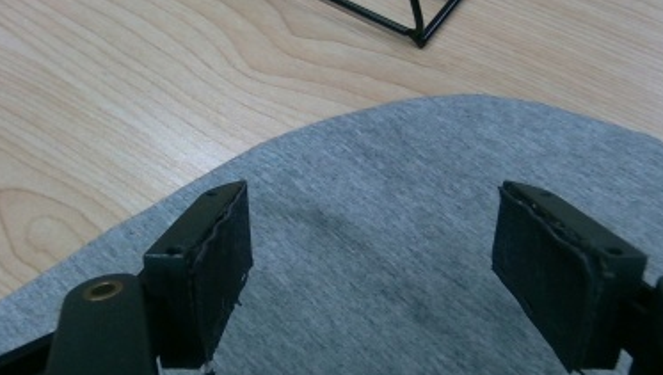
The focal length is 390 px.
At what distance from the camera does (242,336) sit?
113mm

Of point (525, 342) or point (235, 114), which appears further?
point (235, 114)

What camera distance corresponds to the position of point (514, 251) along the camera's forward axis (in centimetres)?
8.5

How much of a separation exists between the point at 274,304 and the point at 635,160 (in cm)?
12.9

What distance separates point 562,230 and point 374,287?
0.197 ft

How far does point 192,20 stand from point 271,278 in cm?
12.5

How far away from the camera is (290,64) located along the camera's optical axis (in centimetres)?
16.0

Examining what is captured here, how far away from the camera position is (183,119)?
0.495 ft

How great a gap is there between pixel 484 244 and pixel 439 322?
0.094ft

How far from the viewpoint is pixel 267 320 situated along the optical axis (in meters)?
0.115

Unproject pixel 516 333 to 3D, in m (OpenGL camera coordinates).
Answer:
(0.053, -0.042, -0.110)

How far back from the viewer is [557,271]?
0.071m

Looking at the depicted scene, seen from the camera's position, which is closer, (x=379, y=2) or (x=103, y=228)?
(x=103, y=228)

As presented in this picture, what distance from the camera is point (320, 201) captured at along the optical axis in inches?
4.97

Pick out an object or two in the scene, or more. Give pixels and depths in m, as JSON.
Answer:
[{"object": "flat grey fabric beanie", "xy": [427, 235], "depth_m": 0.123}]

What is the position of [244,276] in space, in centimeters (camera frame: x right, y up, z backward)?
(-2.0, -2.1, -9.2)

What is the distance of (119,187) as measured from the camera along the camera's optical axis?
140mm

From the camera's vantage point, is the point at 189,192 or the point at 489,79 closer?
the point at 189,192
